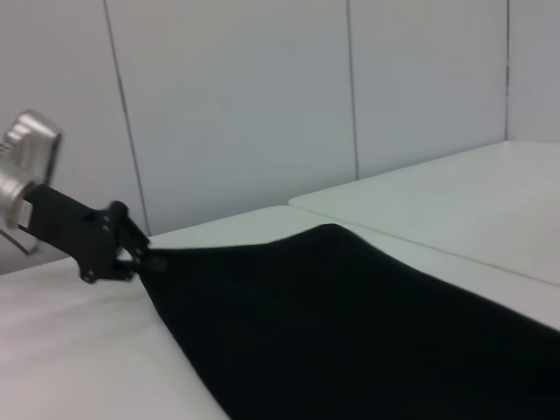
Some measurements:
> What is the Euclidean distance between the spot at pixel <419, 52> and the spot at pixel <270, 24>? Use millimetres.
Approx. 319 mm
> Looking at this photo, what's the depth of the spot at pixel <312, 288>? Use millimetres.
Approx. 527 mm
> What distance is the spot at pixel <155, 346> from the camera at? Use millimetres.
Approx. 469 mm
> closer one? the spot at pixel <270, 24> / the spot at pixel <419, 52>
The spot at pixel <270, 24>
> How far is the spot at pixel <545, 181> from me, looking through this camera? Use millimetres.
Approx. 828 mm
